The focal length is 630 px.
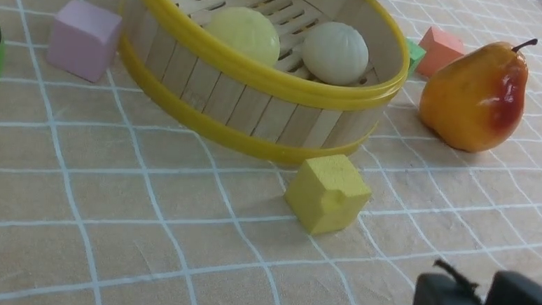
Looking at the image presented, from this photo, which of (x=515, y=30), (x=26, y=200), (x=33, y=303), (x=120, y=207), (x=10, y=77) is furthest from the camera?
(x=515, y=30)

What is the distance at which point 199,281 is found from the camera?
0.34 meters

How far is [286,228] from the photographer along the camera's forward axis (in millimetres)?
396

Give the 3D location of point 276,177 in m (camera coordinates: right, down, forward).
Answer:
(0.004, 0.017, 0.430)

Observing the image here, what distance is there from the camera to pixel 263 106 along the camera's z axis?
1.340 ft

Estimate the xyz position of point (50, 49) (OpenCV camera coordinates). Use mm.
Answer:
(-144, -68, 408)

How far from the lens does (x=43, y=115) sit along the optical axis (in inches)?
14.82

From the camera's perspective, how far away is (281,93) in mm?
402

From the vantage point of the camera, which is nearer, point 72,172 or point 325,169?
point 72,172

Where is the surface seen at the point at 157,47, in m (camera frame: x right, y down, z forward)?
(-0.075, -0.070, 0.416)

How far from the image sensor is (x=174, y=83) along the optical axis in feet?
1.38

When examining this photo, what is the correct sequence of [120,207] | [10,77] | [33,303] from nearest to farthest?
[33,303], [120,207], [10,77]

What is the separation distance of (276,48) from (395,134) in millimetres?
150

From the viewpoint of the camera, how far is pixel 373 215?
44.5 centimetres

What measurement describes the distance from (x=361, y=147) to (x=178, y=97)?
0.16 m

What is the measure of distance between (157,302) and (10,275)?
0.238 feet

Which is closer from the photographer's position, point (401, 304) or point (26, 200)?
point (26, 200)

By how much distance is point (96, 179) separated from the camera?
358 millimetres

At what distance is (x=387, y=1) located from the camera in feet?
2.43

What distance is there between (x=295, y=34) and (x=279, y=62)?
60 millimetres

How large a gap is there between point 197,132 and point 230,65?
58mm

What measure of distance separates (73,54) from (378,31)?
25.8 cm
